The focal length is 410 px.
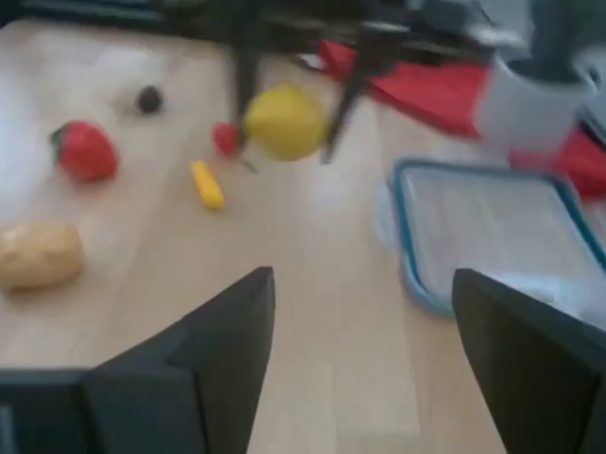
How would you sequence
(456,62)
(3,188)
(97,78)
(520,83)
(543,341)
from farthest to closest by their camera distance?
(456,62), (97,78), (520,83), (3,188), (543,341)

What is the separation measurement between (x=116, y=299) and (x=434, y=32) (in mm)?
252

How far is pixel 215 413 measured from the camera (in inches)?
2.77

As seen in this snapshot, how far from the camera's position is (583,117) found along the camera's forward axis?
465 mm

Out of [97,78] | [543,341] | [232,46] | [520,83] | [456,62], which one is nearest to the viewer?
[543,341]

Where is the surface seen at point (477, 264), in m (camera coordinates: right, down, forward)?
(0.132, 0.028, 0.305)

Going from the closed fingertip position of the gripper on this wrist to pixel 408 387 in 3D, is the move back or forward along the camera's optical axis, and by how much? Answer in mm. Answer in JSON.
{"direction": "forward", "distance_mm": 130}

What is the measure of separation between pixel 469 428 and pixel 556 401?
0.619 feet

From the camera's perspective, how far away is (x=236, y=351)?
80mm

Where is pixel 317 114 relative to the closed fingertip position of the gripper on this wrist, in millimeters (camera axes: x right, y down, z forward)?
(-6, -81, 121)

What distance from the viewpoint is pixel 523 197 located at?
0.37m

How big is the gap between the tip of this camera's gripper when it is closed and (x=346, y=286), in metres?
0.18

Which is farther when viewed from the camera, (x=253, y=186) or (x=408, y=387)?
(x=253, y=186)

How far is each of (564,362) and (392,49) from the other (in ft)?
0.69

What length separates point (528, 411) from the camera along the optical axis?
7.1cm

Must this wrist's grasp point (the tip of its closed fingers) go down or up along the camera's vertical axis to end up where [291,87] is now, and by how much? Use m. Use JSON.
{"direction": "up", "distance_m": 0.097}

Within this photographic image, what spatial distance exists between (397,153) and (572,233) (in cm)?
17.2

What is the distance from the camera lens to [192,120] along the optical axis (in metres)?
0.42

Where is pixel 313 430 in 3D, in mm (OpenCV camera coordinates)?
(6, 108, 217)

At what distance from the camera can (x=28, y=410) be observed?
36mm

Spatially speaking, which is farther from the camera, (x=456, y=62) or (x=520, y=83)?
(x=456, y=62)

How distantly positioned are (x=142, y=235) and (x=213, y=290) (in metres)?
0.07

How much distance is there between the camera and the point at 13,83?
0.43 meters

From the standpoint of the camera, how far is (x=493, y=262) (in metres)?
0.31

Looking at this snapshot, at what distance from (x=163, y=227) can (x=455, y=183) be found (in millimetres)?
257

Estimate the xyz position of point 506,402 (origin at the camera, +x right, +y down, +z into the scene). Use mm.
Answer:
(39, 34, 77)

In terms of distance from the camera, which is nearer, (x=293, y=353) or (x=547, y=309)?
(x=547, y=309)
